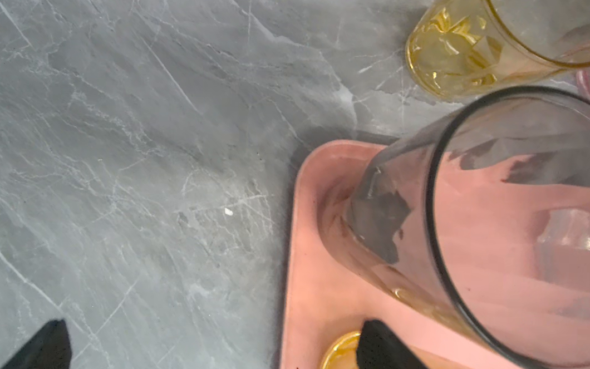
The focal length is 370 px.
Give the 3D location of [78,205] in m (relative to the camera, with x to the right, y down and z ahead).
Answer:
(-0.141, 0.014, 0.226)

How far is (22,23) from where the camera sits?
0.222 m

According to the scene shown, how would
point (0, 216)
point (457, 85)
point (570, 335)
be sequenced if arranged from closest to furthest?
point (570, 335)
point (0, 216)
point (457, 85)

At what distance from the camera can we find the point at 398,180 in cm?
14.2

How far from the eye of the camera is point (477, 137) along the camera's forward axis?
0.519 feet

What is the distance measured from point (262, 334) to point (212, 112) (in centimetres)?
13.9

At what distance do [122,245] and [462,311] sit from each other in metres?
0.190

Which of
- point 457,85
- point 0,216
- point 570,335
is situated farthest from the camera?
point 457,85

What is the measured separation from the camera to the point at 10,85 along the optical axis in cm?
21.8

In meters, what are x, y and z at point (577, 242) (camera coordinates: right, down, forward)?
(0.102, 0.018, 0.169)

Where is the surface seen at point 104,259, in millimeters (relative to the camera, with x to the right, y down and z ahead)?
(-122, 45, 228)

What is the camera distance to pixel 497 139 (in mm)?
164

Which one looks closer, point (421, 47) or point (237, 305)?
point (237, 305)

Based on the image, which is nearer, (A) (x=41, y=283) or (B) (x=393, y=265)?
(B) (x=393, y=265)

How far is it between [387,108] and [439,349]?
0.151 m

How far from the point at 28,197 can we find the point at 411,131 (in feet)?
0.877

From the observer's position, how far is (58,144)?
0.224 m

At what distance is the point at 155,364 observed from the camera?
0.233m

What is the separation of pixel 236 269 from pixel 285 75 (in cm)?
13.1

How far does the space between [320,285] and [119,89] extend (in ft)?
0.597

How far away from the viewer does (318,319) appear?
0.258 meters

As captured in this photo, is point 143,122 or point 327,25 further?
point 327,25

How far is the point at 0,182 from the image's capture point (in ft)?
0.699
